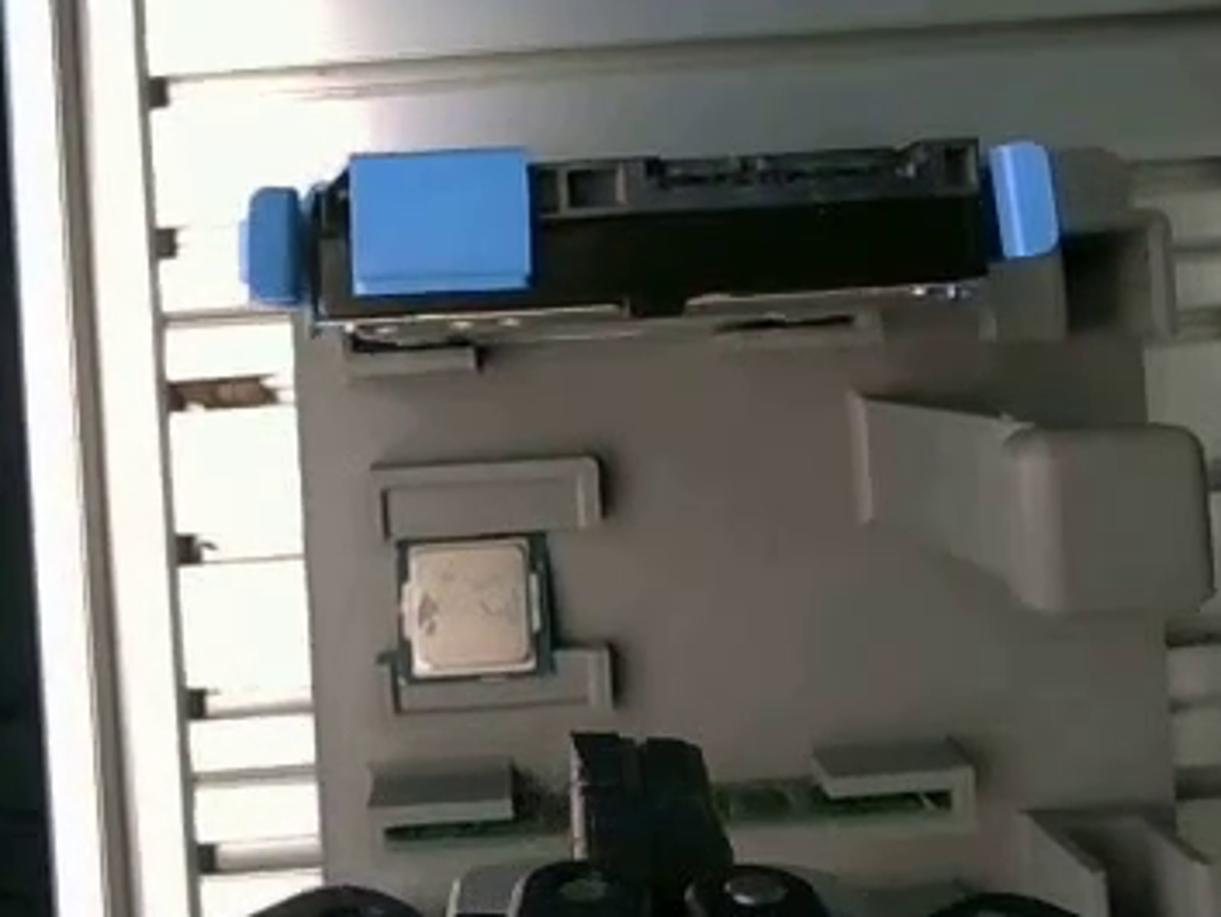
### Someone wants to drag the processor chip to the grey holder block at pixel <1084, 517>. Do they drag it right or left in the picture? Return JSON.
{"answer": "right"}

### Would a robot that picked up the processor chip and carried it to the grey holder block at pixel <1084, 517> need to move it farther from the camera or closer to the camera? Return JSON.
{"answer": "closer"}

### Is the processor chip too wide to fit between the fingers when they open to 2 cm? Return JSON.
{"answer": true}

